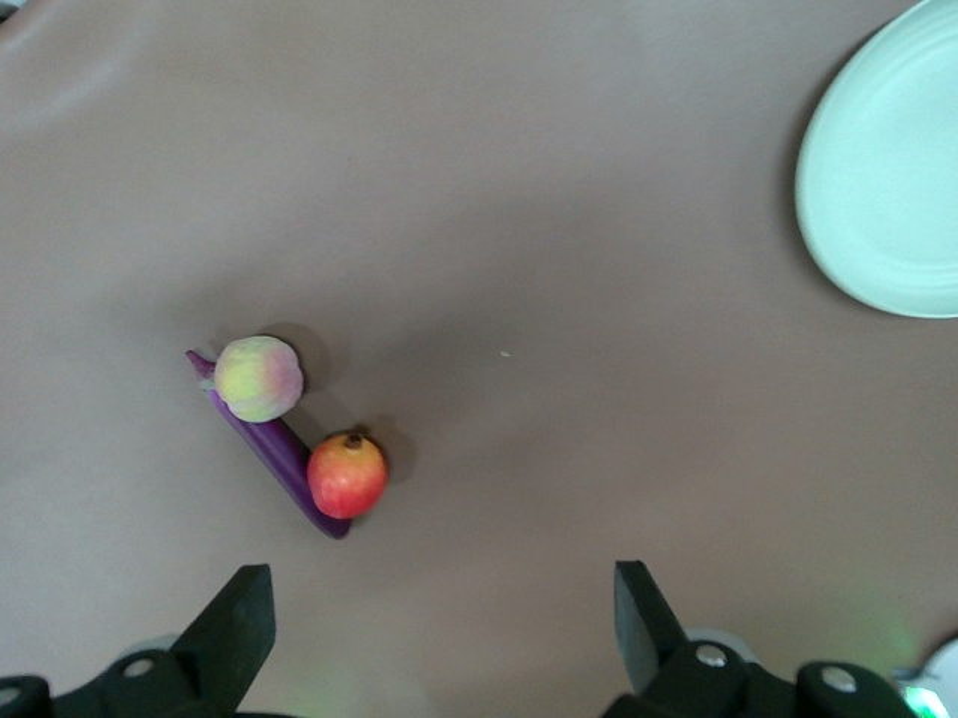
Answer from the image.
If the right side of the image is trimmed away right up to the gripper, is the red fruit at <348, 464> removed?
1) yes 2) no
-> 2)
In a 1x2 grid whose cells are indexed by increasing x, which cell contains the green plate at <876, 183>, column 1 or column 0?
1) column 0 2) column 1
-> 2)
To bring the green plate at <876, 183> to the middle of the view, should the image content be dragged left or right?
1) left 2) right
-> 1)
